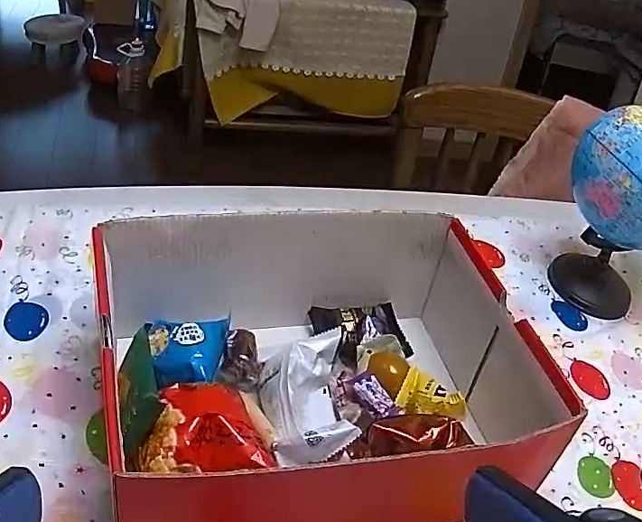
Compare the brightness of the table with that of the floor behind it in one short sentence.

The table is brightly lit, while the floor behind it is much darker.

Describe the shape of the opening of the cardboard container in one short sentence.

It is roughly rectangular.

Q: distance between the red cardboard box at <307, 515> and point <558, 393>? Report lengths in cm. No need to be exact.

approx 18cm

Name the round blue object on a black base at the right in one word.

Globe

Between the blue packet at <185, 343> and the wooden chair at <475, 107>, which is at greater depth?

It's the wooden chair.

